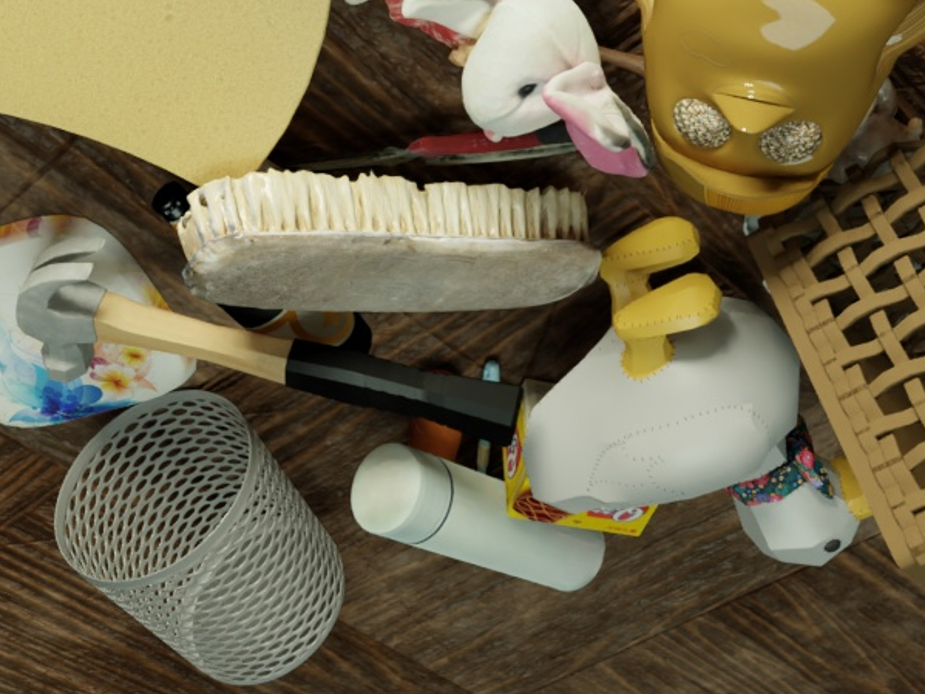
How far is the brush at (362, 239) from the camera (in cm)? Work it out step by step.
Opposite edges: (178, 236), (600, 255)
Real size across the view ≈ 25.4 cm
Size in pixels = √((600 - 178)² + (255 - 236)²) = 422 px
Focal length ≈ 1420 px
Distance = focal length × real size / size in pixels = 1420 × 25.4 / 422 = 85.5 cm
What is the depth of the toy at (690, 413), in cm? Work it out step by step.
Opposite edges: (635, 230), (826, 562)
Real size across the view ≈ 25.3 cm
Size in pixels = √((826 - 635)² + (562 - 230)²) = 383 px
Distance = focal length × real size / size in pixels = 1420 × 25.3 / 383 = 93.8 cm
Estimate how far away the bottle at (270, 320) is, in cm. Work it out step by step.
Opposite edges: (155, 191), (366, 353)
Real size across the view ≈ 17.4 cm
Size in pixels = √((366 - 155)² + (353 - 191)²) = 266 px
Distance = focal length × real size / size in pixels = 1420 × 17.4 / 266 = 92.9 cm
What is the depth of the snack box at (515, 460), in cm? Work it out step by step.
Opposite edges: (522, 387), (645, 527)
Real size across the view ≈ 13.6 cm
Size in pixels = √((645 - 522)² + (527 - 387)²) = 186 px
Distance = focal length × real size / size in pixels = 1420 × 13.6 / 186 = 103.8 cm
